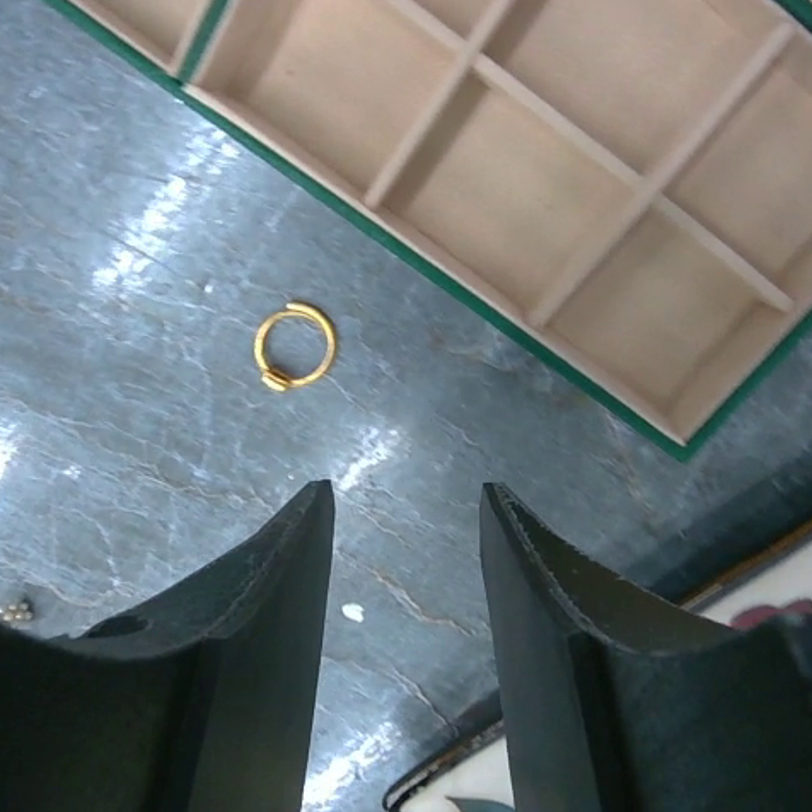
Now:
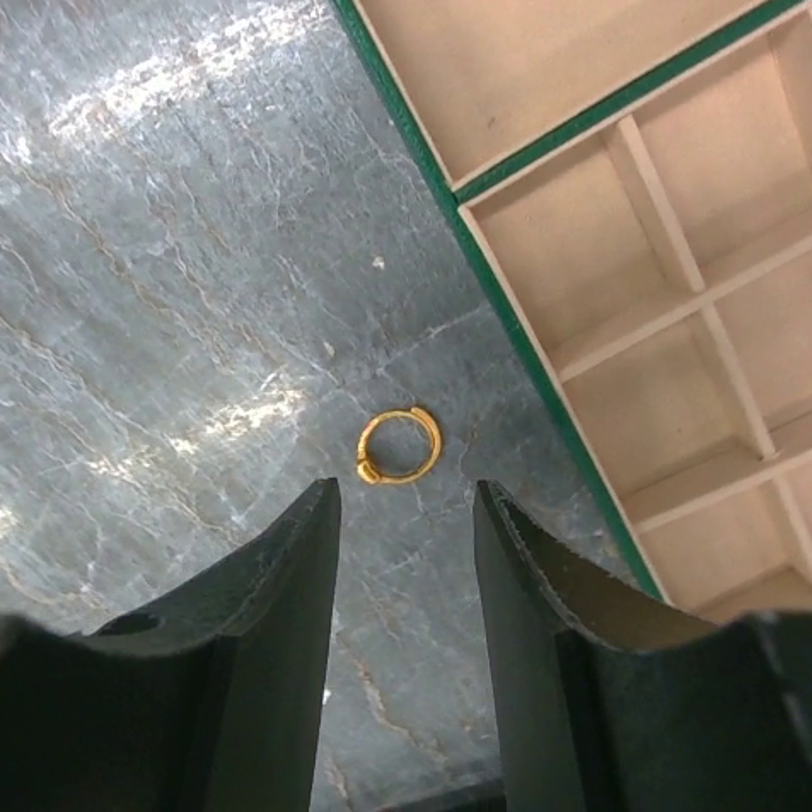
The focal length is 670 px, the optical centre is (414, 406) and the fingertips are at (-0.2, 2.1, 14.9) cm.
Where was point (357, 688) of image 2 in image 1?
[384, 594]
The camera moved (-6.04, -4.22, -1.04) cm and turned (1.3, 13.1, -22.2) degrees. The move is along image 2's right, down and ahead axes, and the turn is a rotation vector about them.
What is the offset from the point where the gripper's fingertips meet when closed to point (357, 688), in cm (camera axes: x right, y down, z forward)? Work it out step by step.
In image 1: (384, 594)
Lens distortion: small
Without the rotation = (384, 594) rotated by (-1.3, -13.1, 22.2) degrees = (152, 563)
Parallax in x = 152 - 357 = -205 px
Pixels from centre = 152 - 414 = -262 px
Depth = (focal length * move right - pixels from centre * move ahead) / parallax = (670 * (-6.04) - (-262) * (-1.04)) / (-205) = (-4046.8 - 272.48) / (-205) = -4319.28 / (-205) = 21.1 cm
Right of the camera = (x - centre x) * depth / focal length = (357 - 414) * 21.1 / 670 = -1.8 cm
Down from the camera = (y - centre y) * depth / focal length = (688 - 406) * 21.1 / 670 = 8.9 cm
Offset = (right, down, depth) - fingertips = (-1.8, 8.9, 21.1) - (-0.2, 2.1, 14.9) = (-1.6, 6.8, 6.2) cm
Would the fingertips close on that exact spot? no
